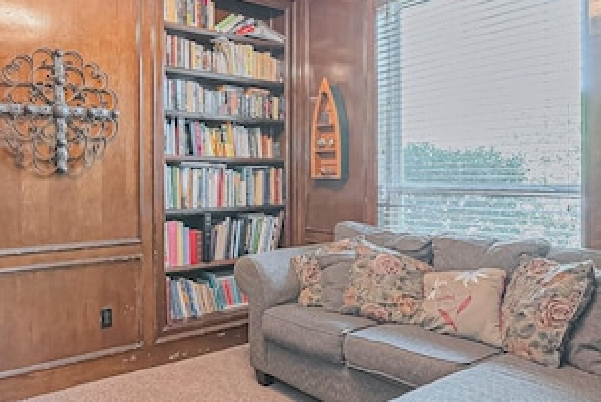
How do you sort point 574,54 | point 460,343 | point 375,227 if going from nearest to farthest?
point 460,343 → point 574,54 → point 375,227

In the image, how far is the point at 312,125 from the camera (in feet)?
12.3

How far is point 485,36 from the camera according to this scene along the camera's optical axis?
3037 millimetres

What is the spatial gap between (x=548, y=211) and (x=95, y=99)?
7.83 ft

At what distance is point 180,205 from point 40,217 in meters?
0.90

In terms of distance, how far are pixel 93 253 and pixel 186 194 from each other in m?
0.72

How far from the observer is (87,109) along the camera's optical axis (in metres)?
2.75

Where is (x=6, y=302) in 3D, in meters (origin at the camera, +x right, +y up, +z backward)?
(-1.49, -0.51, -2.53)

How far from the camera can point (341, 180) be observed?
367cm

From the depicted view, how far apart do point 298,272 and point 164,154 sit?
1069 mm

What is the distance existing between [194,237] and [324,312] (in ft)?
3.53

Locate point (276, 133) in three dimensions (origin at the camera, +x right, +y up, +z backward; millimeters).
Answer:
(-200, 507, -3952)

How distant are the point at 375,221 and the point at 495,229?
72 cm

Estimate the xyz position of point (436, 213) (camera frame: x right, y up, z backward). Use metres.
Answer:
(0.74, -0.06, -3.27)

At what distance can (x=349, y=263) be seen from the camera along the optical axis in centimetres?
290

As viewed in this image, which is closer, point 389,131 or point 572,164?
point 572,164

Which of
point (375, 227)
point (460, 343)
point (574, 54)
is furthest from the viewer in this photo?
point (375, 227)

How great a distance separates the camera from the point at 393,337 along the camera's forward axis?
238cm

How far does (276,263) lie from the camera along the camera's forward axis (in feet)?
9.80

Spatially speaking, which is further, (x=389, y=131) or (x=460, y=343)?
(x=389, y=131)

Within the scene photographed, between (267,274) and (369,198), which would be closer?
(267,274)

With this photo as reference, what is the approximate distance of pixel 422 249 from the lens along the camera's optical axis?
9.51 ft

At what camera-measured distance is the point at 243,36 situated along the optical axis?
3649 mm
